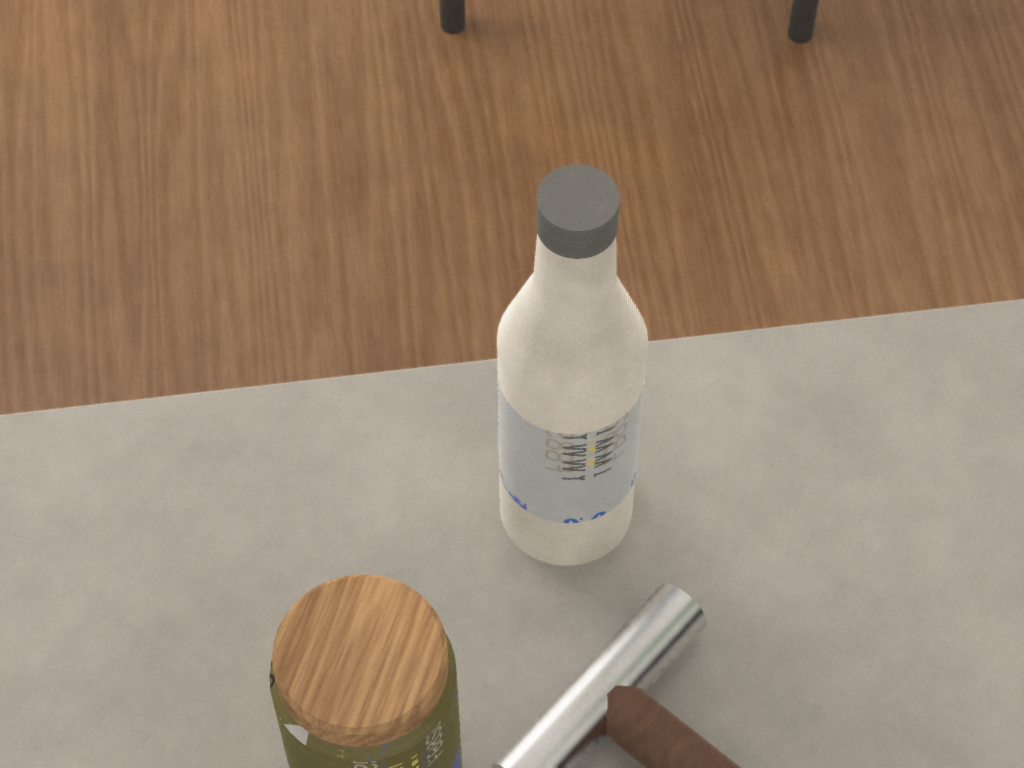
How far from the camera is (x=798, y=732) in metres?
0.896

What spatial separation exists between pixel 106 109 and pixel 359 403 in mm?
1354

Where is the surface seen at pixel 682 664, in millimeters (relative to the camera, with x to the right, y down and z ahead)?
(74, 121, 913)

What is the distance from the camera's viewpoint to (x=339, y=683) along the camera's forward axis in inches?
29.55

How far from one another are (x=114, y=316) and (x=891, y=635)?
4.362 ft

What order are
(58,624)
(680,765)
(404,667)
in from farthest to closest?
1. (58,624)
2. (680,765)
3. (404,667)

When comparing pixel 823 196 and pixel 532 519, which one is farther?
pixel 823 196

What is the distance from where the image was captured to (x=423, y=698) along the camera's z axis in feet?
2.453

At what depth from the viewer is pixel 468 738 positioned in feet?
2.935

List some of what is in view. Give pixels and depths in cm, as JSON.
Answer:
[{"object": "jar", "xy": [365, 679], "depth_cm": 75.1}]

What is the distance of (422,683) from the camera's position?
75.1 centimetres

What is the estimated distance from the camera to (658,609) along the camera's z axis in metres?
0.898

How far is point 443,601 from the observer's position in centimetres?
92.9

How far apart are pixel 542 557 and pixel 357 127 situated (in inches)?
53.54

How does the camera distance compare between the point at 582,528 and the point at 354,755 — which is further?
the point at 582,528

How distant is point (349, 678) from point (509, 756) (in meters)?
0.135

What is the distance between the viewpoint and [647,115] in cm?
224.5

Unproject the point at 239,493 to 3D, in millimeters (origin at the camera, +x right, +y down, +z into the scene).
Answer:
(-124, 50, 958)
